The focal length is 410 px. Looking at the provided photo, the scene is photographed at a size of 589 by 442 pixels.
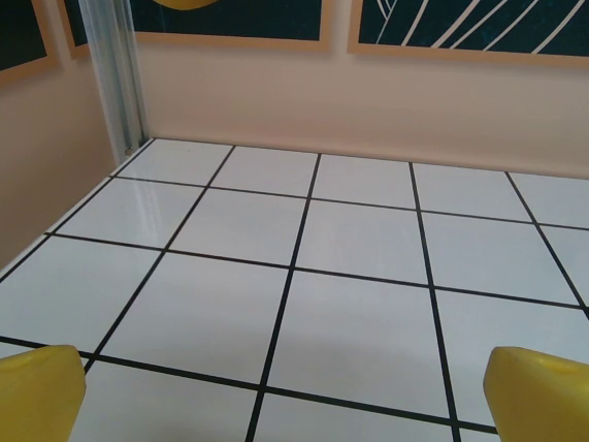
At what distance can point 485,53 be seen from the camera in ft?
1.388

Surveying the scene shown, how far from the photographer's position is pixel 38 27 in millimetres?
368

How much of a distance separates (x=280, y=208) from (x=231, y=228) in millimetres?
52

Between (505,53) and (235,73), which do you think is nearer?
(505,53)

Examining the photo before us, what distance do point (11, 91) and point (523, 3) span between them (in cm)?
48.0

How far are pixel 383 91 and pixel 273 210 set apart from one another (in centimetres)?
20.4

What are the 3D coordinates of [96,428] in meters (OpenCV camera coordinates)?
(-0.098, 0.103, 0.198)

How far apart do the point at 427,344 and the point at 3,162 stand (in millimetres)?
365

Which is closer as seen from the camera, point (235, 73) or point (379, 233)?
point (379, 233)

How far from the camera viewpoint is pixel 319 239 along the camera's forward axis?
1.090ft

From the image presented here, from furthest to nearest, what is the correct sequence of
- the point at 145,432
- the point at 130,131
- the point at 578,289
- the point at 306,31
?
the point at 130,131, the point at 306,31, the point at 578,289, the point at 145,432

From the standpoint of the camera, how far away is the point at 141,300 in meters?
0.269

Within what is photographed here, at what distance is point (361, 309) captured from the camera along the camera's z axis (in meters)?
0.271

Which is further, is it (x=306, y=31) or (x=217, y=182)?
(x=306, y=31)

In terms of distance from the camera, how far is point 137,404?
209 millimetres

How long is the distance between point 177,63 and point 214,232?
256 mm

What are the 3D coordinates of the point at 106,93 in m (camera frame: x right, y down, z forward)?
(-0.223, -0.151, 0.471)

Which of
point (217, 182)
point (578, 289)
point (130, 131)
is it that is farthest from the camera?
point (130, 131)

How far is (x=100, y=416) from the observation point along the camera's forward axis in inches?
7.97

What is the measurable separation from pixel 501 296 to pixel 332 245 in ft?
0.407

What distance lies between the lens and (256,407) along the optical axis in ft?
0.693

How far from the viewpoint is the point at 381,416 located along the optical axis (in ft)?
0.690

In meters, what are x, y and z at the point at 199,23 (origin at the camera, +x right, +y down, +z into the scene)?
(-0.107, -0.222, 0.450)
